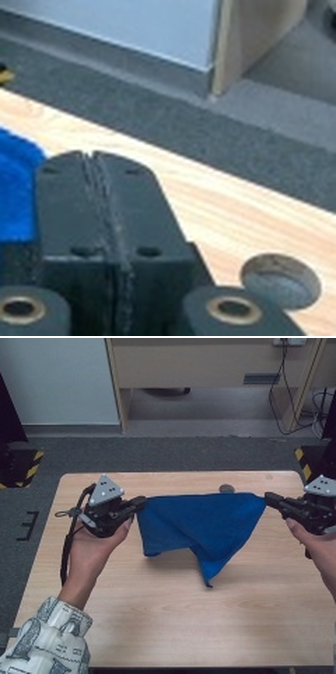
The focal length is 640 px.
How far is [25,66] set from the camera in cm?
184.6

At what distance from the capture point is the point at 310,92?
1793 millimetres

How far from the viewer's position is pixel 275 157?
1551mm

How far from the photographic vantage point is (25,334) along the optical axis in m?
0.065

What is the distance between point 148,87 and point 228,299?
172.8 cm

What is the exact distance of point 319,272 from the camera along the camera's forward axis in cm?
44.9

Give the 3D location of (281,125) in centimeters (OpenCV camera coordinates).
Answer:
(26.6, -10.5, 166.7)

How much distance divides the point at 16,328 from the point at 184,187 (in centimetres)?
44.4

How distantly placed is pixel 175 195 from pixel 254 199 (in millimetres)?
59

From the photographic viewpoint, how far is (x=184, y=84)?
1776 mm

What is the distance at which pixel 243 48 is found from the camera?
1787mm

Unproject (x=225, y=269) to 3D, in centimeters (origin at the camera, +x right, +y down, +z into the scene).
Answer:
(3.5, 6.7, 44.2)

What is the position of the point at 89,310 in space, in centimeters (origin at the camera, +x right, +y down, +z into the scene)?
(-1.0, 1.8, 8.1)

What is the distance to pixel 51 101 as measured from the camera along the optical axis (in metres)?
1.693

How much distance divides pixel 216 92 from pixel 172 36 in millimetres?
188

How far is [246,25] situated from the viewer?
1749mm
